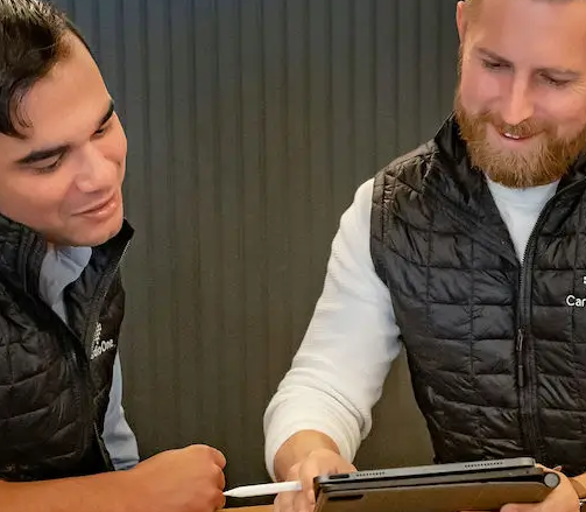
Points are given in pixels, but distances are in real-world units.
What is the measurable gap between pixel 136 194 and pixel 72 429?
34.4 inches

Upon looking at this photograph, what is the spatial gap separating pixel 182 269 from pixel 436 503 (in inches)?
48.7

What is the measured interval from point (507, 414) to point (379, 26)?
3.26 feet

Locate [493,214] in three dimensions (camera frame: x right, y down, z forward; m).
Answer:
(0.30, -0.06, 1.55)

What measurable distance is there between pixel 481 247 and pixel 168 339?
35.1 inches

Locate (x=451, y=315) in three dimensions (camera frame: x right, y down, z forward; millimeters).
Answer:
(242, 91, 1584)

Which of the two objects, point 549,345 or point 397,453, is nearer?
point 549,345

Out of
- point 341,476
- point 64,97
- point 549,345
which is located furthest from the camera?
point 549,345

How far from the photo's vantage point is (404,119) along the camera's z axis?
2285 mm

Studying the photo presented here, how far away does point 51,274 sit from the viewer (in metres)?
1.33

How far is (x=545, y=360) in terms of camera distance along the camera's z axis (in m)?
1.57

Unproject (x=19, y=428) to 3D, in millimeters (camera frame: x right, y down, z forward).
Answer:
(-356, 224, 1324)

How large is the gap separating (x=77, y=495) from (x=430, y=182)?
75cm

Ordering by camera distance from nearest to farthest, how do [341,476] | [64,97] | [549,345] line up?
1. [341,476]
2. [64,97]
3. [549,345]

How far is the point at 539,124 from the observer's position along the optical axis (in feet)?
4.82

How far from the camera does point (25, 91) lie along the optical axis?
1204 millimetres

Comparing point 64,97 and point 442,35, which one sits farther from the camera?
point 442,35

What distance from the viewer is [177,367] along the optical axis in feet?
7.36

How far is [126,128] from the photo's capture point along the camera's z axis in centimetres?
216

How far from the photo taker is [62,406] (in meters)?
1.36

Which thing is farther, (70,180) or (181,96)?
(181,96)

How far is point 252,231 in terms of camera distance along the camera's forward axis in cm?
224

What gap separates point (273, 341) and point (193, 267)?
0.24 metres
